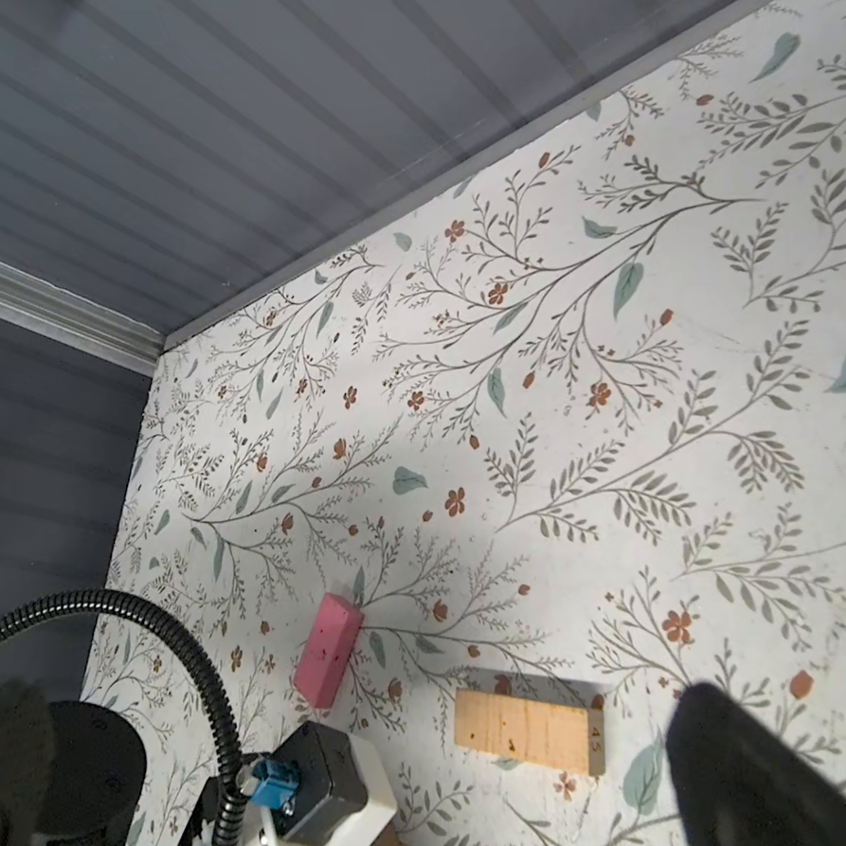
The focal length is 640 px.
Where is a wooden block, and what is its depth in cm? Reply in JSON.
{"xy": [547, 735], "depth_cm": 29.2}
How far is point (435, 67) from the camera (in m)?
0.462
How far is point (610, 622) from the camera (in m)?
0.303
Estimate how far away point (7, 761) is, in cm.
8.3
